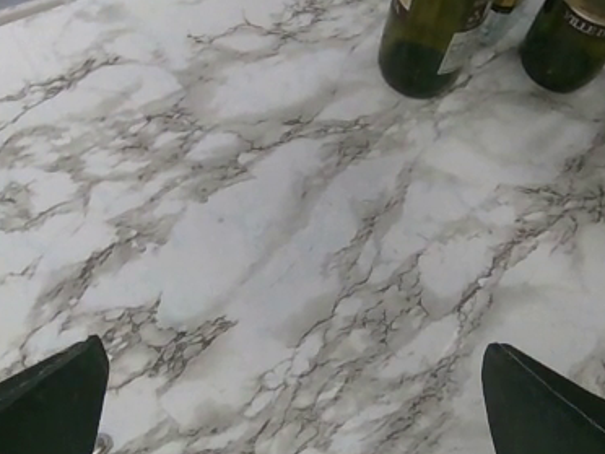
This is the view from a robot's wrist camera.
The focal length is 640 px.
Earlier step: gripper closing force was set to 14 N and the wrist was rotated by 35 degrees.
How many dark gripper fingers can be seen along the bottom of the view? Two dark gripper fingers are visible, one on each side.
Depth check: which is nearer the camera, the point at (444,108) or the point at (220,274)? The point at (220,274).
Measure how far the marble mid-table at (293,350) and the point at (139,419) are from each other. Around 4.5 in.
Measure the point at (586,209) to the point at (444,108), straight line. Around 5.8 in.
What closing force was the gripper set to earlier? 14 N
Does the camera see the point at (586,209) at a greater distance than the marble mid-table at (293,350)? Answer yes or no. Yes.
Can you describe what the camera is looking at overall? The camera looks down at a white surface with grey, marble-like veining that is mostly empty. Some bottles, including dark green glass ones, stand at the upper right and are cut off by the top edge. Dark gripper fingers poke in at the lower left and lower right corners.
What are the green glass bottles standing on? They are standing on the white and grey marble-patterned surface.
